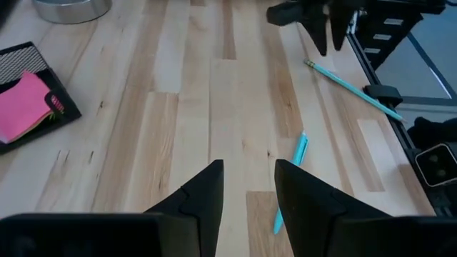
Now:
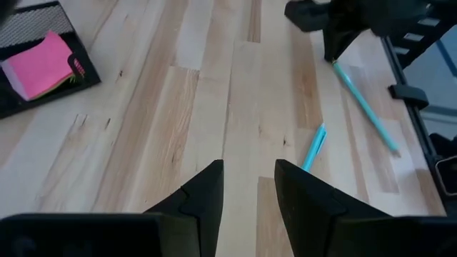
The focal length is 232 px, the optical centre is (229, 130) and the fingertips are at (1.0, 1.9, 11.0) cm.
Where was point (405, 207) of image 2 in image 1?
[394, 205]
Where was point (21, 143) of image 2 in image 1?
[2, 187]
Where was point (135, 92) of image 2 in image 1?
[116, 122]
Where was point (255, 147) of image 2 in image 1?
[240, 162]
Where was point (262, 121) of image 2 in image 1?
[245, 135]
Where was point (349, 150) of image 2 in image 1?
[332, 154]
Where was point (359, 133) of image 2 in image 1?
[340, 136]
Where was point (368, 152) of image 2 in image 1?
[350, 153]
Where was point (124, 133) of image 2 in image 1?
[109, 164]
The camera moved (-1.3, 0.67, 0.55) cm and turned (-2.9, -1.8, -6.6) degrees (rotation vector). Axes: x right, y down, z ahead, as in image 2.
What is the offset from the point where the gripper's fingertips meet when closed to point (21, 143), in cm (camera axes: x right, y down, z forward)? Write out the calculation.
Match in image 1: (2, 187)
Lens distortion: small
Corrected for the turn = (2, 187) rotated by (2.9, 1.8, 6.6) degrees = (13, 148)
Shift in x = 13 - 21 = -8 px, too small to triangulate
Estimated depth ≈ 24.4 cm
Right of the camera ≈ -22.3 cm
Down from the camera ≈ 1.3 cm
From the fingertips = (right, down, depth) - fingertips = (-22.3, 1.3, 24.4) - (1.0, 1.9, 11.0) = (-23.3, -0.6, 13.4) cm
Is that point where the fingertips would close? no
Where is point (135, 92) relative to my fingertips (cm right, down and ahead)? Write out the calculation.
Match in image 1: (116, 122)
Lens distortion: small
Corrected for the turn = (116, 122) rotated by (2.9, 1.8, 6.6) degrees = (127, 98)
Shift in x = 127 - 135 = -8 px, too small to triangulate
Estimated depth ≈ 29.7 cm
Right of the camera ≈ -12.2 cm
Down from the camera ≈ -5.0 cm
From the fingertips = (right, down, depth) - fingertips = (-12.2, -5.0, 29.7) - (1.0, 1.9, 11.0) = (-13.2, -6.9, 18.7) cm
Is that point where the fingertips would close? no
